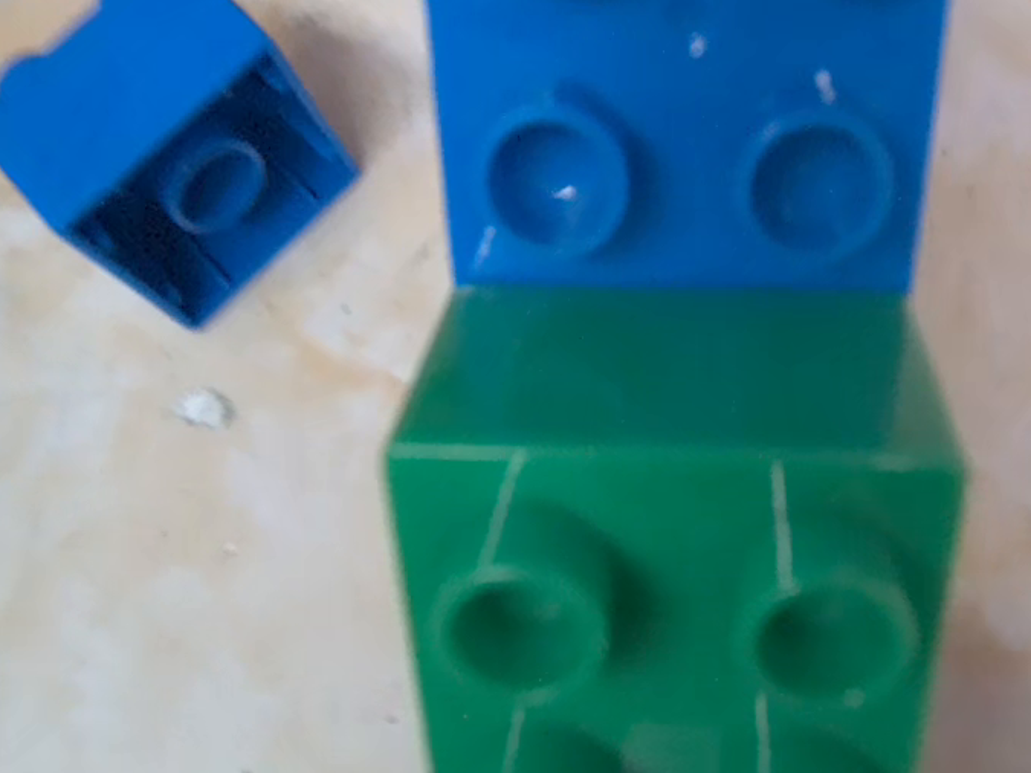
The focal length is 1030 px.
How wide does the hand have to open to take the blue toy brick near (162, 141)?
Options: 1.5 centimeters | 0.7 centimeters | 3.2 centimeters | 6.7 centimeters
3.2 centimeters
